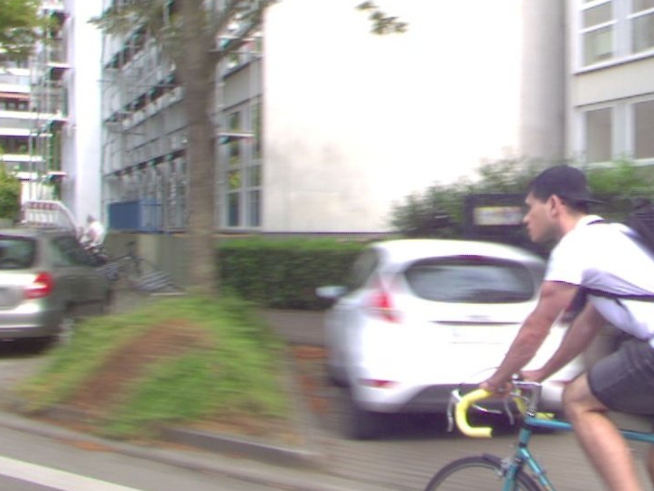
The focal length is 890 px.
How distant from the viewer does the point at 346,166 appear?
20446 millimetres

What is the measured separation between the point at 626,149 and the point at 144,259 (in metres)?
11.4

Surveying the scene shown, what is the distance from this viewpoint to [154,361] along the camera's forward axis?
7.35m

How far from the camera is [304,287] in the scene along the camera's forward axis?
1587 cm

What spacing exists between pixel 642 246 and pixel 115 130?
30158 millimetres

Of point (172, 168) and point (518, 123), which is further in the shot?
point (172, 168)

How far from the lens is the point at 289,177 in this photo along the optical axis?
19981mm

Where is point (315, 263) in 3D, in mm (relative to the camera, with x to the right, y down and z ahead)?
(-138, 298, 15489)

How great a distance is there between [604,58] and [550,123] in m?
2.56

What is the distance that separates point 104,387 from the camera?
7594 mm

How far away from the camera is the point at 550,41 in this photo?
2228 cm

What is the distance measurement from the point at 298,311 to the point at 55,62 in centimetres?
2444

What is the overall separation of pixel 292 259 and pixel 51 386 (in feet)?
27.4

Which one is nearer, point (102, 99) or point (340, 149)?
point (340, 149)

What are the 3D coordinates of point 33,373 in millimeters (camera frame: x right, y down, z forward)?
(-2718, 1176, 9295)

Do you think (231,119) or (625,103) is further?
(231,119)

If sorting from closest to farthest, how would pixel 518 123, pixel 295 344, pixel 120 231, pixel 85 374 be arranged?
pixel 85 374
pixel 295 344
pixel 518 123
pixel 120 231

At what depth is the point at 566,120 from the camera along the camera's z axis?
881 inches

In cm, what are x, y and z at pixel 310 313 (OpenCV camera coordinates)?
(-22, 110, 1545)

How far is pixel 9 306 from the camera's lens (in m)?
11.0

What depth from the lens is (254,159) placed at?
21.1m

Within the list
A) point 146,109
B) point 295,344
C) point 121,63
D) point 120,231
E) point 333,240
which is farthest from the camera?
point 121,63

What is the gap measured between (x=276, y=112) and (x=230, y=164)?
11.7ft
